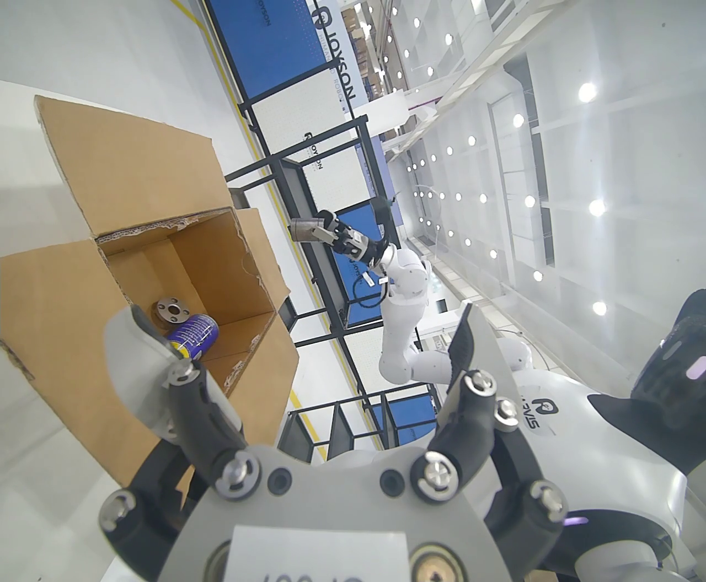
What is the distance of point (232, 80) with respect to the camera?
2.734 meters

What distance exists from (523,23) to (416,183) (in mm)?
3375

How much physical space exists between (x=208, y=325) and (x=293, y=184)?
31.03 inches

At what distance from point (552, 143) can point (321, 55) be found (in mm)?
3615

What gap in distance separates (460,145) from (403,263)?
605.7 cm

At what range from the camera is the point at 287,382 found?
1.660 ft

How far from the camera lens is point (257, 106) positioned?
2752mm

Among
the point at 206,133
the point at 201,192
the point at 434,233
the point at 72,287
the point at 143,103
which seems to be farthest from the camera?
the point at 434,233

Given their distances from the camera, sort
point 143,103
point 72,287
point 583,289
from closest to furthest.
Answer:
1. point 72,287
2. point 143,103
3. point 583,289

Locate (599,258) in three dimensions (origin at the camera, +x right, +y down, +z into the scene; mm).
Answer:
(3968, -570, 3755)

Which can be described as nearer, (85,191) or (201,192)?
(85,191)

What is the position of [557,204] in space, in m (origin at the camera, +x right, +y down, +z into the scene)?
(3.548, -1.479, 4.071)

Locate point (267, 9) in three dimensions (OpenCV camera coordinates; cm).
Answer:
(-69.7, -288.1, 243.8)

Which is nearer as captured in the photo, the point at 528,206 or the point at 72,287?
the point at 72,287

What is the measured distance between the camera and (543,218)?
14.333 ft

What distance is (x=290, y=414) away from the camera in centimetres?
195.0

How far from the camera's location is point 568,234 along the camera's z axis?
407.4 cm

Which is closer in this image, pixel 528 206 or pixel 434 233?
pixel 528 206

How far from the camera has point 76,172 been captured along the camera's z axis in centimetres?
21.5

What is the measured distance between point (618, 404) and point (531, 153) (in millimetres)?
5271

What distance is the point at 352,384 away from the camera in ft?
12.050

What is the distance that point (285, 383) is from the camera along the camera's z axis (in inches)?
19.55

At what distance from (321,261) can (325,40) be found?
9.142 ft
